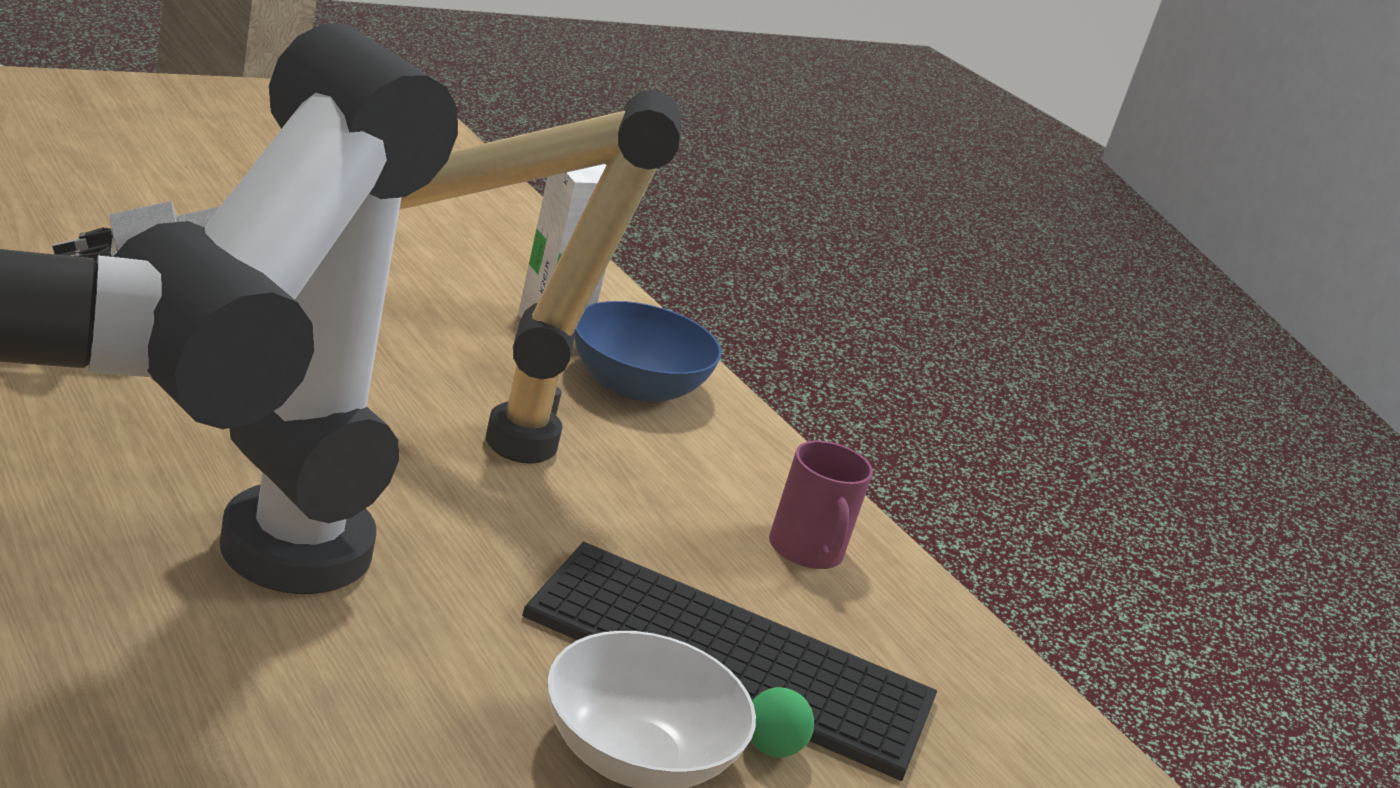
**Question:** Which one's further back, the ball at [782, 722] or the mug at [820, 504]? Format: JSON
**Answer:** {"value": "mug"}

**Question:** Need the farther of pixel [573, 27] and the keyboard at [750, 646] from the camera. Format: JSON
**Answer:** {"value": "pixel [573, 27]"}

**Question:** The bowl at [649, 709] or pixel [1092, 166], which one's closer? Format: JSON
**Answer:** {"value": "bowl at [649, 709]"}

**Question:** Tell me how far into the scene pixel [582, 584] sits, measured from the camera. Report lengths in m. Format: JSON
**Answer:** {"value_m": 1.45}

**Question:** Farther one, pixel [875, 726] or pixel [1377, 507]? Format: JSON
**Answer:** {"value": "pixel [1377, 507]"}

